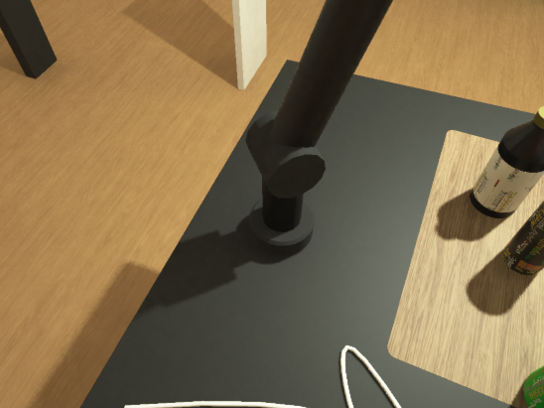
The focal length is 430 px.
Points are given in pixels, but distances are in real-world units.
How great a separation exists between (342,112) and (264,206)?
316mm

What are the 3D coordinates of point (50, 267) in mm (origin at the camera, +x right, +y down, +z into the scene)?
(-818, 234, 1572)

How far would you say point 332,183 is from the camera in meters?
0.699

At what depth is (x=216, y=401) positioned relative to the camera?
49.2 centimetres

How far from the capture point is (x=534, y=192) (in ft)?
2.264

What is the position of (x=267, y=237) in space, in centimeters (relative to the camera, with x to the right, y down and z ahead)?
(-0.6, 4.6, 59.3)

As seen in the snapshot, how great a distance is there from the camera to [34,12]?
2.125 meters

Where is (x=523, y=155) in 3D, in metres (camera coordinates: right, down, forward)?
(0.323, -0.062, 0.565)

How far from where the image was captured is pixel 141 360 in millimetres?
523

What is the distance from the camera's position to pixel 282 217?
0.572 metres

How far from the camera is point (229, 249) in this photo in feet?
2.039

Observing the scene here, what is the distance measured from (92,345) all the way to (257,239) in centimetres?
105.8

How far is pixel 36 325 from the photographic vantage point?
56.56 inches

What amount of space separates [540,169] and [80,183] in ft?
5.590

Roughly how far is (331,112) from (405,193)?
0.287 metres

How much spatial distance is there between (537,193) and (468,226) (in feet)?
0.462

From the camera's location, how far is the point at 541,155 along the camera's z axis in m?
0.559
